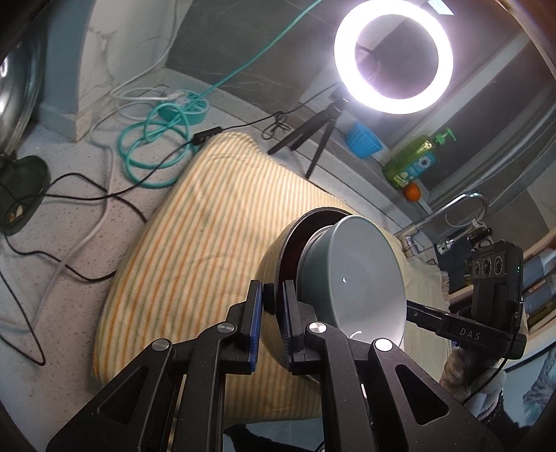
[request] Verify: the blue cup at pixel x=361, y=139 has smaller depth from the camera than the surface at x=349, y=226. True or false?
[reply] false
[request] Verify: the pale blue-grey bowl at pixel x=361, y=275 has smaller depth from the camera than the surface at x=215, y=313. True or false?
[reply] true
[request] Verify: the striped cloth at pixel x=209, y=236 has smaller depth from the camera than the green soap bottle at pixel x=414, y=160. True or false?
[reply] true
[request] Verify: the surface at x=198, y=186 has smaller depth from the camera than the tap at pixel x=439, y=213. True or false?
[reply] true
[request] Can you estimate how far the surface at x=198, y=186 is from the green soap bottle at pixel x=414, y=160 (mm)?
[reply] 594 millimetres
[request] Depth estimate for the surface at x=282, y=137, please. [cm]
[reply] 51.6 centimetres
